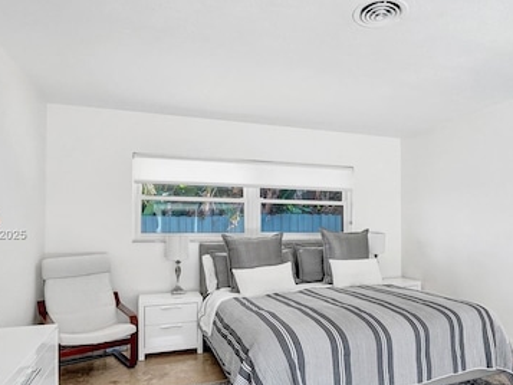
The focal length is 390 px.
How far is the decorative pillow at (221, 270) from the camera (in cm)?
404.7
